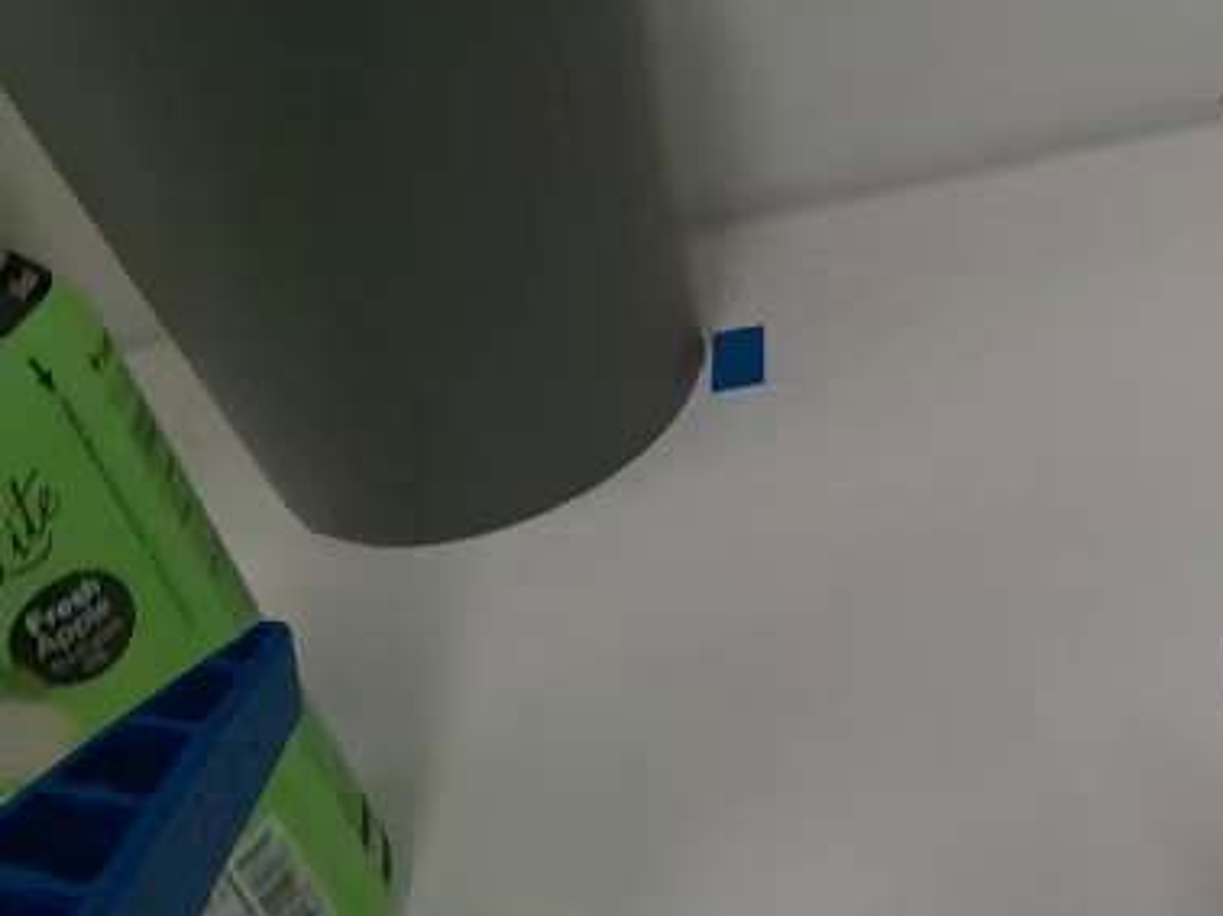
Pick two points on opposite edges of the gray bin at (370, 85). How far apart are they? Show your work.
Actual size ≈ 15.8 cm
Opposite edges: (65, 172), (646, 78)
Size in the image = √((646 − 65)² + (172 − 78)²) = 589 px
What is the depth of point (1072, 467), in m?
0.362
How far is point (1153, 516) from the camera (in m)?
0.339
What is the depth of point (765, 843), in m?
0.277
